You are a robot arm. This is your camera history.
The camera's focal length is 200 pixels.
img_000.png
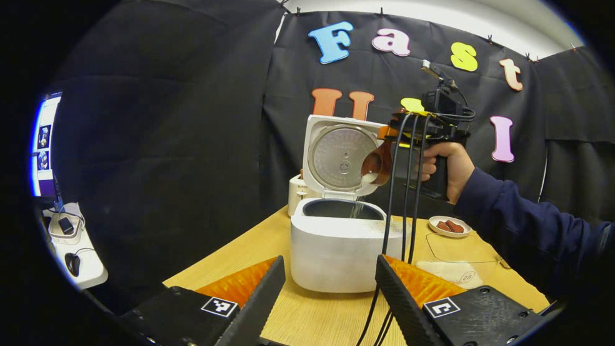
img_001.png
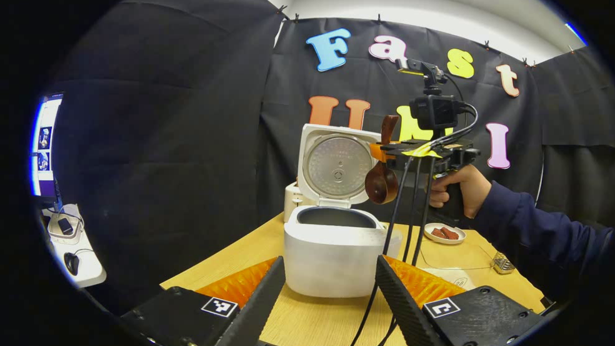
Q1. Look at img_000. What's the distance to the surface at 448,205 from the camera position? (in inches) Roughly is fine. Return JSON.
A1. {"result_in": 33}

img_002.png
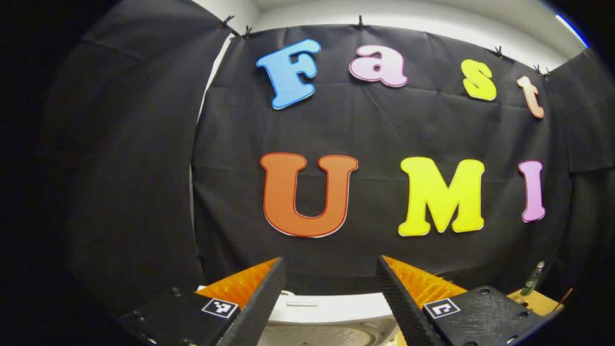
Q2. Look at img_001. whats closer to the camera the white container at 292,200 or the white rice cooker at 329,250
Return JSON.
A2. {"result": "white rice cooker"}

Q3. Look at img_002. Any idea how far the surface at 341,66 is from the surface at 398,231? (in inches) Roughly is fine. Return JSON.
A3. {"result_in": 27}

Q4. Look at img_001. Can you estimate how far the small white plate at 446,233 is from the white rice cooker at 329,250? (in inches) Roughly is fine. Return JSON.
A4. {"result_in": 25}

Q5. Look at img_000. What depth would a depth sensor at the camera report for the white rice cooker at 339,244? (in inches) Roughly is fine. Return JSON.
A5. {"result_in": 11}

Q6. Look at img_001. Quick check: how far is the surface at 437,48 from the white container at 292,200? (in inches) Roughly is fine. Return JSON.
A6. {"result_in": 48}

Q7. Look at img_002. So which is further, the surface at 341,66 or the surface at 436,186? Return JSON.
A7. {"result": "surface at 341,66"}

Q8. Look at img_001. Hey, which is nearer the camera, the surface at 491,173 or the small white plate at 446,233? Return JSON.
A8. {"result": "small white plate at 446,233"}

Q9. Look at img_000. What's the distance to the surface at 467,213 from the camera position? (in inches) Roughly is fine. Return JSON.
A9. {"result_in": 9}

